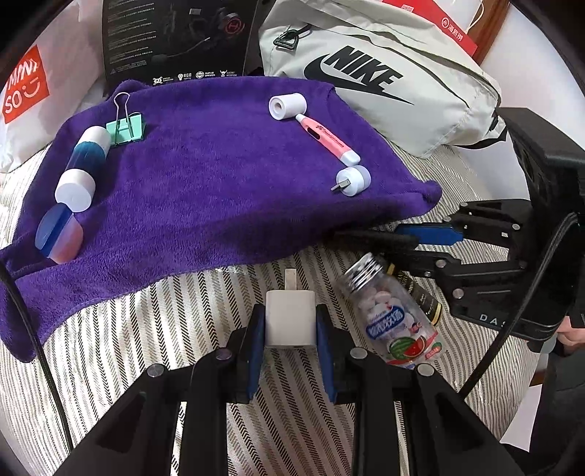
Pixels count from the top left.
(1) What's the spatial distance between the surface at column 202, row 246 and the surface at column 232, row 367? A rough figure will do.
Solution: It's about 6 cm.
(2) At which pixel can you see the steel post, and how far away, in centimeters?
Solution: No steel post in view, so I can't say.
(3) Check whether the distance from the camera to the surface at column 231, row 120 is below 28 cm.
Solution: Yes.
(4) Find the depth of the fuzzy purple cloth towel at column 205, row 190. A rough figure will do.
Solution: Around 15 cm.
